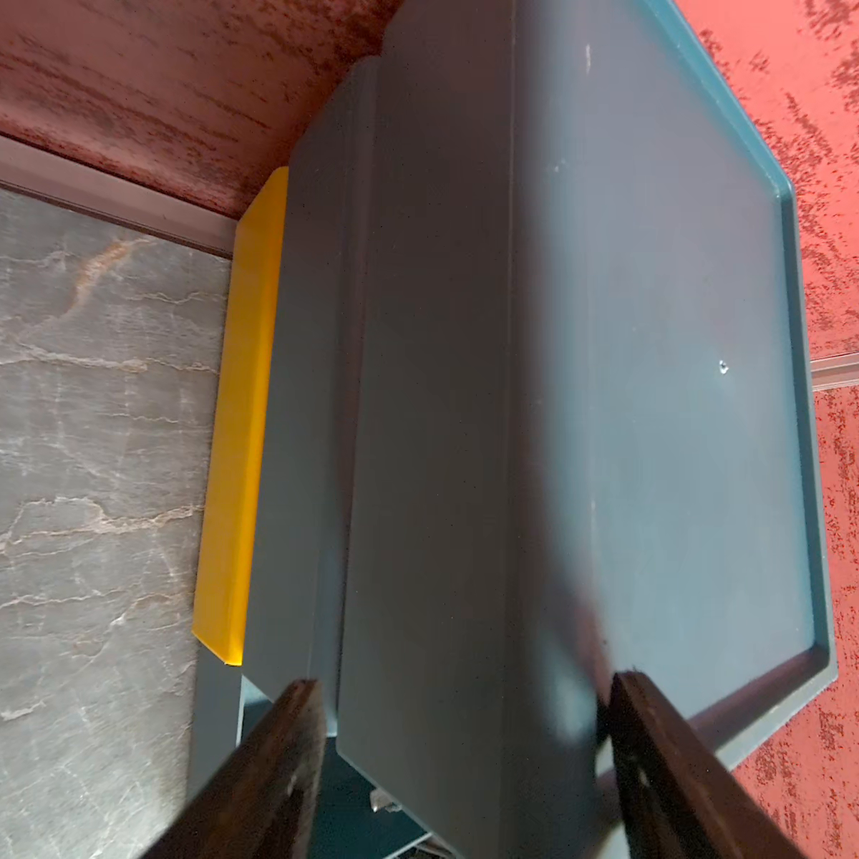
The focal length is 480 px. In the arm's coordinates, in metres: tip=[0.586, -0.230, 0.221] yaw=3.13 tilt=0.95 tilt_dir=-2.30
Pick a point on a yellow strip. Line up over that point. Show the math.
Yellow strip: at (245, 362)
Going straight down, the gripper lands at: (441, 688)
Gap right in the picture: about -0.001 m
Gap up in the picture: about 0.099 m
Picture right, in the arm's axes = (cos(yaw), sin(yaw)) = (cos(3.13), sin(3.13)) = (-1.000, 0.012)
Picture up, in the arm's axes = (-sin(yaw), cos(yaw)) = (-0.012, -1.000)
Move = gap right * picture right + gap up * picture up = -0.001 * (-1.000, 0.012) + 0.099 * (-0.012, -1.000) = (0.000, -0.099) m
Target = tip + move = (0.586, -0.230) + (0.000, -0.099) = (0.586, -0.329) m
Length of the move = sqrt(0.000^2 + (-0.099)^2) = 0.099 m
Lined up before the move (within 0.02 m)? 0.099 >= 0.02, so no
